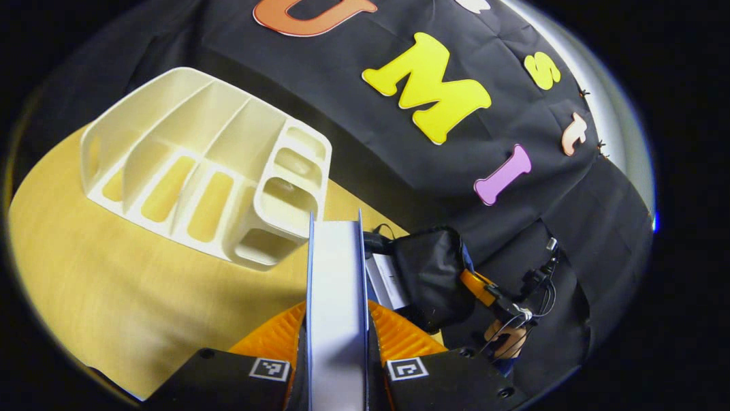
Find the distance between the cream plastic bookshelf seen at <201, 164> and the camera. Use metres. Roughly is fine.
Roughly 0.34 metres
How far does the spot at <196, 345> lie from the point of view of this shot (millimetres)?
Roughly 152 millimetres
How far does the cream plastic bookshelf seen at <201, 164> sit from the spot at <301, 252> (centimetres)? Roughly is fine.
Roughly 30 centimetres
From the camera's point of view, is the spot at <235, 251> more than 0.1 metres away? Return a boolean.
True
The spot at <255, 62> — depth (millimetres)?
Roughly 421 millimetres
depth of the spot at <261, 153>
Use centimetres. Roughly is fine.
Roughly 38 centimetres
